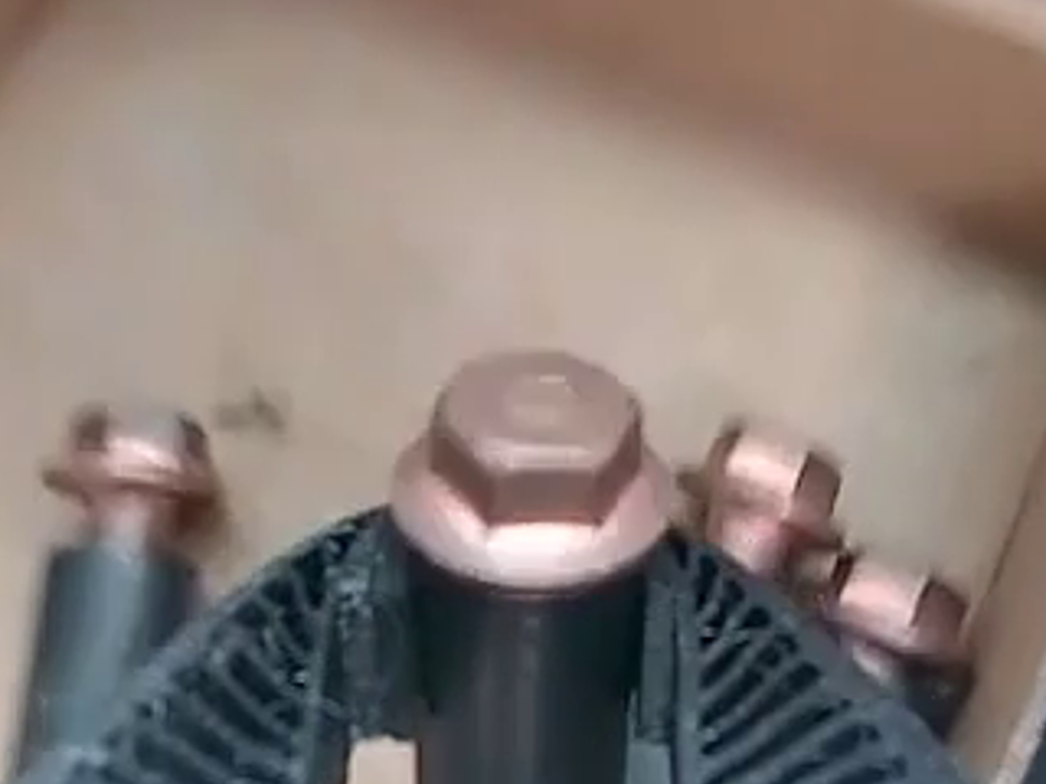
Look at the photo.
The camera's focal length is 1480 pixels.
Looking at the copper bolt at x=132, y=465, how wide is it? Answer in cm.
2.0 centimeters, roughly.
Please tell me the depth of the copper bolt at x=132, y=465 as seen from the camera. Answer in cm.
Maybe 17.4 centimeters.
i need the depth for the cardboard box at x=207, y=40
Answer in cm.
I'd estimate 20.8 centimeters.
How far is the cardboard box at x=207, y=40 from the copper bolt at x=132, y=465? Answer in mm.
Roughly 65 millimeters in a straight line.
